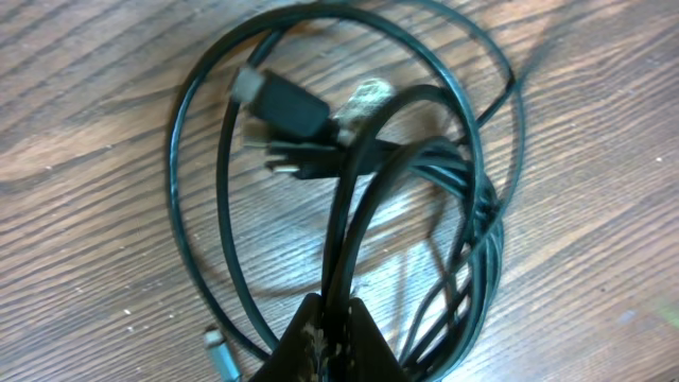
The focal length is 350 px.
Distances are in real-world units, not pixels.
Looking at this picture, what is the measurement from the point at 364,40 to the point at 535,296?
18.5 centimetres

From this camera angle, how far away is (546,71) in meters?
0.156

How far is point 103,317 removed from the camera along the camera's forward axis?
0.165 meters

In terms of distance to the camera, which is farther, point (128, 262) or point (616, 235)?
point (616, 235)

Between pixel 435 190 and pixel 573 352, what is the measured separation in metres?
0.182

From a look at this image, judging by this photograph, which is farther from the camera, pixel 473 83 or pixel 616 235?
pixel 616 235

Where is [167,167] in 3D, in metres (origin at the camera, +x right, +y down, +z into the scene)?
(-0.072, -0.010, 0.141)

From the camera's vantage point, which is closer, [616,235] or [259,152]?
[259,152]

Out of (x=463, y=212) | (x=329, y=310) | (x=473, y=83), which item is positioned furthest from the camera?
(x=463, y=212)

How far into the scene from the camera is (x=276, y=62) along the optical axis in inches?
5.27

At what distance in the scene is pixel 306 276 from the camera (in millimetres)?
176

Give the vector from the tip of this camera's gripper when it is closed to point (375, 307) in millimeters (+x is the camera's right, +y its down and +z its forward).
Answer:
(20, 31, 98)

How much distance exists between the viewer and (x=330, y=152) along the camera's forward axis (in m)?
0.140

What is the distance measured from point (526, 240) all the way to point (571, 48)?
0.100 m

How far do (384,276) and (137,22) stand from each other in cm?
15.6

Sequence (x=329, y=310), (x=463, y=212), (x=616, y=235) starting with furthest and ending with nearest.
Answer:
(x=616, y=235) > (x=463, y=212) > (x=329, y=310)

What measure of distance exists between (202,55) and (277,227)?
7.9 centimetres

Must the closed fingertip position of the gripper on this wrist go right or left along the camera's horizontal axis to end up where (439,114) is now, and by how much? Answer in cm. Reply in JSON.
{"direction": "right", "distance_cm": 4.5}

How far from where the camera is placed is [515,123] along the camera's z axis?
0.536 ft

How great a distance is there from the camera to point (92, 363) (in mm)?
174

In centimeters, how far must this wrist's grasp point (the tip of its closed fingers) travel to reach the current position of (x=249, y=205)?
7.7

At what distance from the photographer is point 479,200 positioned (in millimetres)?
165

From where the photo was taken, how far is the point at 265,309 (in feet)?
0.590

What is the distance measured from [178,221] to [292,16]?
97 mm

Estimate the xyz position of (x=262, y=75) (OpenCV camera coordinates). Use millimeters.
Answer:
(-29, -43, 127)

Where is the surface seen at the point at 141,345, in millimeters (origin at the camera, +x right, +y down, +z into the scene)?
(-102, 79, 175)

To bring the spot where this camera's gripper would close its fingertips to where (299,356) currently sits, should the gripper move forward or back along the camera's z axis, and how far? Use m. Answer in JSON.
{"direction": "back", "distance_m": 0.033}
